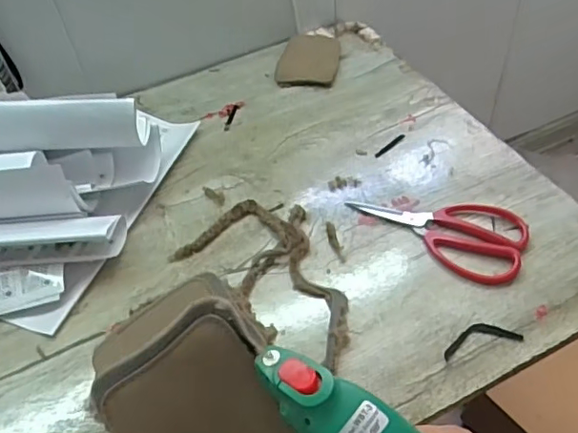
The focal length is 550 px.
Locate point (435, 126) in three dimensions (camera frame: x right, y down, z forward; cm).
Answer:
(19.3, -11.9, 72.9)

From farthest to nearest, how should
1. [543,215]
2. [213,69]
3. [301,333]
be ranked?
[213,69]
[543,215]
[301,333]

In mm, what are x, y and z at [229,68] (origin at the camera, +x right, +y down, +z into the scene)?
(-93, -232, 866)

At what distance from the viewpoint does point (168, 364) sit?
314 millimetres

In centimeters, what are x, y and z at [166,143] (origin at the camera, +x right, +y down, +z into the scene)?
(-16.3, -9.7, 73.8)

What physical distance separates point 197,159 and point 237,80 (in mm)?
181

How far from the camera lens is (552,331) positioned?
1.681ft

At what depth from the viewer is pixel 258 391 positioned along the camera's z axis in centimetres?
31.9

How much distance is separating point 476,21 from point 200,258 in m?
0.920

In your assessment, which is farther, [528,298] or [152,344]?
[528,298]

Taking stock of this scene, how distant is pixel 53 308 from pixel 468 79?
1054mm

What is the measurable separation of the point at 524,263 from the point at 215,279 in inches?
12.33

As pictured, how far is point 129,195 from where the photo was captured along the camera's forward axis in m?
0.677

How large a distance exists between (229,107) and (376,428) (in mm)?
599

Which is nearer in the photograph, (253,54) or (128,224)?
(128,224)

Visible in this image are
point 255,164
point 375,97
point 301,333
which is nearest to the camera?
point 301,333

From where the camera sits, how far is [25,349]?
1.774 feet

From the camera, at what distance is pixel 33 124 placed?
635mm

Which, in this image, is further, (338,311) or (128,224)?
(128,224)

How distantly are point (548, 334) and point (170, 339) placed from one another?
14.41 inches

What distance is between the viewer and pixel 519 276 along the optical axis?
556mm

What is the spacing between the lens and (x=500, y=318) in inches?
20.68

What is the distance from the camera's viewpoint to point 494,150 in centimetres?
69.0
